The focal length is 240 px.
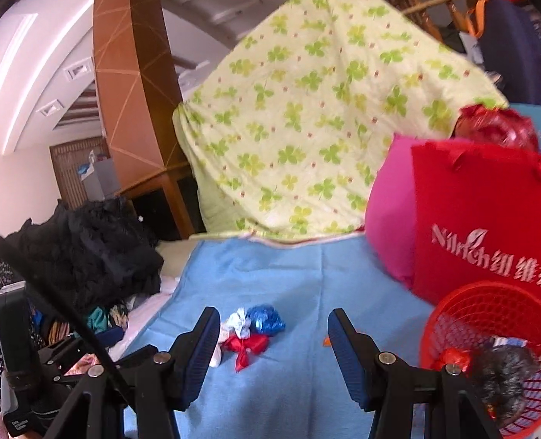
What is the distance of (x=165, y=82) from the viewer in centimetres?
115.6

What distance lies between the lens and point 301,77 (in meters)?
0.990

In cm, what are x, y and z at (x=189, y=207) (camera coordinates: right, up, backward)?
(-43.9, 7.1, -124.2)

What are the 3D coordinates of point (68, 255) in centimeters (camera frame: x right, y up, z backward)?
(-82.4, -11.5, -70.2)

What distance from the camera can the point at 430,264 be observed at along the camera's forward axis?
377 millimetres

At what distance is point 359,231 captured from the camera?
912mm

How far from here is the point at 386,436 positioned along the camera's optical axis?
0.037m

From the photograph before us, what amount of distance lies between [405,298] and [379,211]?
0.817 ft

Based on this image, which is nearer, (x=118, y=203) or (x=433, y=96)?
(x=433, y=96)

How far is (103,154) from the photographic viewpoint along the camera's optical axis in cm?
369.6

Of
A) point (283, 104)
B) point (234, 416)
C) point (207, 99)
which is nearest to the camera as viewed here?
point (234, 416)

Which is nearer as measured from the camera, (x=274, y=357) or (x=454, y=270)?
(x=454, y=270)

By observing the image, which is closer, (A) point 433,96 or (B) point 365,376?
(B) point 365,376

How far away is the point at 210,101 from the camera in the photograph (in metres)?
1.148

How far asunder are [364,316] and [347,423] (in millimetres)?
241

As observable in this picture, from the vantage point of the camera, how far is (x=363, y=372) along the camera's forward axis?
6.7cm

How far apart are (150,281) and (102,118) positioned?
3.462ft

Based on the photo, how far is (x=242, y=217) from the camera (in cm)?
121.9

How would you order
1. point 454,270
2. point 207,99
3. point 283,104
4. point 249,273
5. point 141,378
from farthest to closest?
point 207,99, point 283,104, point 249,273, point 454,270, point 141,378

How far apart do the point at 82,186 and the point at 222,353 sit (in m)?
4.695

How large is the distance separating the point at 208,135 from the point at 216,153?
118 mm

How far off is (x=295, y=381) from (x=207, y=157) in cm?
106.6

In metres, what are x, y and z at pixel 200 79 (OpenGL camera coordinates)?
(-1.245, 2.577, -3.625)
